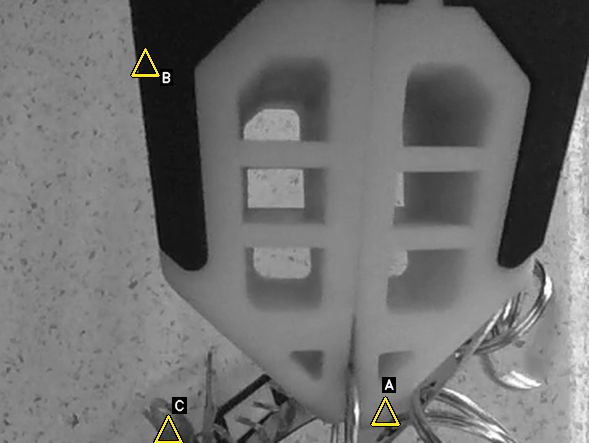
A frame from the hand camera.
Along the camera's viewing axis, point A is 9 centimeters out.
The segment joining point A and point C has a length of 23 centimeters.
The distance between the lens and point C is 30 centimeters.
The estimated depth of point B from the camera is 7 centimeters.
